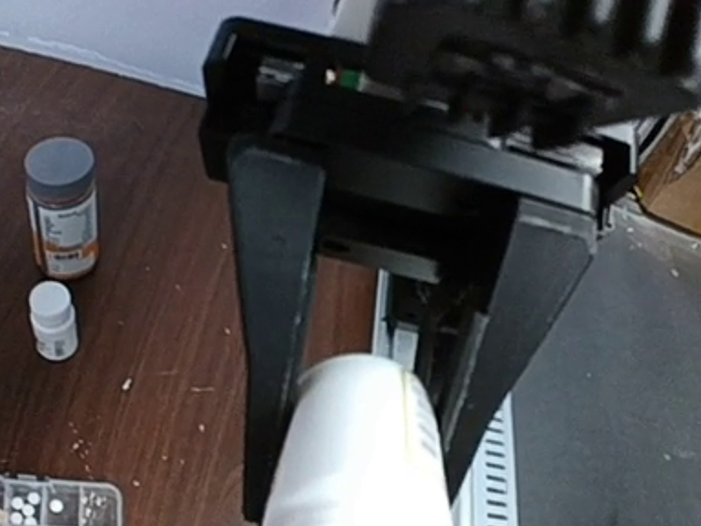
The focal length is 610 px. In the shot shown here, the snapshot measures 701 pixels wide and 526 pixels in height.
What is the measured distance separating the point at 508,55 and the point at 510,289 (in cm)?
6.6

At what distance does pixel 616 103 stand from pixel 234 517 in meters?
0.393

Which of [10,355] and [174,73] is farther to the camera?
[174,73]

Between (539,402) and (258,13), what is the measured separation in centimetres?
51.4

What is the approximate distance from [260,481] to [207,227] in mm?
451

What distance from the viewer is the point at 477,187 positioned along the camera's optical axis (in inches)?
4.72

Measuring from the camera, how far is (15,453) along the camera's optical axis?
36.6 centimetres

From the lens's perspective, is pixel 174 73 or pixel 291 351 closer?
pixel 291 351

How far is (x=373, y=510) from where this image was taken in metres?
0.088

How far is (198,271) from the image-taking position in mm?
515

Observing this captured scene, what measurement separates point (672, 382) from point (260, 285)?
61.4 centimetres

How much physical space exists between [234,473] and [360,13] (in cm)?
36.0

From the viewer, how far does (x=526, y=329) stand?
0.390 ft

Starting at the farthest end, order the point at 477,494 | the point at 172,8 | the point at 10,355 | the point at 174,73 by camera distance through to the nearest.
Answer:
1. the point at 174,73
2. the point at 172,8
3. the point at 477,494
4. the point at 10,355

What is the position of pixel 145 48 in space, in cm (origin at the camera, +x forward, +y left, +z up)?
(70.2, 25.7, 26.3)

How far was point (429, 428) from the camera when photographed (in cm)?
11.2

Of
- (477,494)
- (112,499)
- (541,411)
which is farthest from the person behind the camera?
(541,411)

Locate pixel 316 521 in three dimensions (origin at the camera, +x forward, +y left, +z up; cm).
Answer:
(8.7, 0.5, -3.9)

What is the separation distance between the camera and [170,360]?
452mm

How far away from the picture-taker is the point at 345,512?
87mm

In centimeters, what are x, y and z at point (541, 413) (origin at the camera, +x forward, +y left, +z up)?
(51.9, -16.9, -13.5)

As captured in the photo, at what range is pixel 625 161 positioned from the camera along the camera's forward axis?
0.134 m

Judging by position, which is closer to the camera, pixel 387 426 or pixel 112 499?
pixel 387 426
